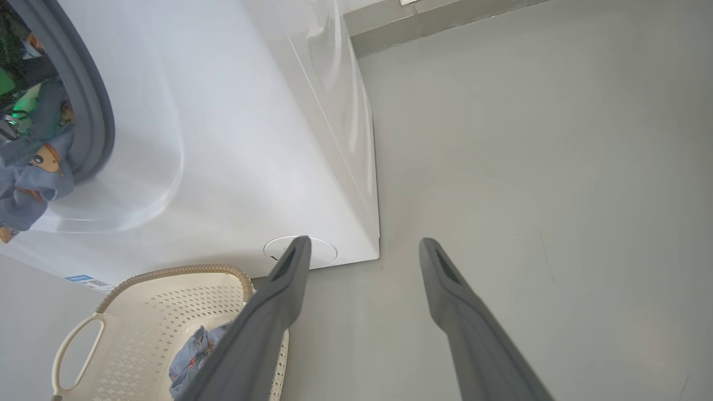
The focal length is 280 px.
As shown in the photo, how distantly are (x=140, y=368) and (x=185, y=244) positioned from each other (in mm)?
243

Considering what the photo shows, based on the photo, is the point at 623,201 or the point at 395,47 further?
the point at 395,47

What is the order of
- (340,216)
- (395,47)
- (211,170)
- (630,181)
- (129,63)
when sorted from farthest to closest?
(395,47), (630,181), (340,216), (211,170), (129,63)

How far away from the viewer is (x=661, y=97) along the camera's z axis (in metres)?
0.438

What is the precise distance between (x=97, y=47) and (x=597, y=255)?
55.7 centimetres

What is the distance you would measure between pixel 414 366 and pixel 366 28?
83.3 centimetres

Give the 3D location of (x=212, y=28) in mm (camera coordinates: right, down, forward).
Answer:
(-91, -107, 167)

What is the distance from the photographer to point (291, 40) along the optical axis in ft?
0.715

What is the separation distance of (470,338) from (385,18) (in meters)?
0.905

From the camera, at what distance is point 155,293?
0.428 metres

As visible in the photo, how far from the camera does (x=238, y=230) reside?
1.162 ft

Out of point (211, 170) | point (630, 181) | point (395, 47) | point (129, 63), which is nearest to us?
point (129, 63)

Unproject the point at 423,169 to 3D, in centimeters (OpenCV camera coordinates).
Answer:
(12.5, -5.5, 51.2)

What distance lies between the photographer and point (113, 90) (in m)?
0.218

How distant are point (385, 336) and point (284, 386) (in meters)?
0.158

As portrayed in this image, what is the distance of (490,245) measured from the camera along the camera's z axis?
0.394 m

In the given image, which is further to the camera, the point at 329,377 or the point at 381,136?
the point at 381,136

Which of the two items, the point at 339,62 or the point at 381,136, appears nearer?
the point at 339,62

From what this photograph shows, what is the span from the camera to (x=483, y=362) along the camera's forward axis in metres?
0.058

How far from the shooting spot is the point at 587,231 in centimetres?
36.2

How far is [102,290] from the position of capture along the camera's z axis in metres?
0.514

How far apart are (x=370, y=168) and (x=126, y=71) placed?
343 mm

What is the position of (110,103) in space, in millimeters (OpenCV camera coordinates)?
(-216, -83, 229)
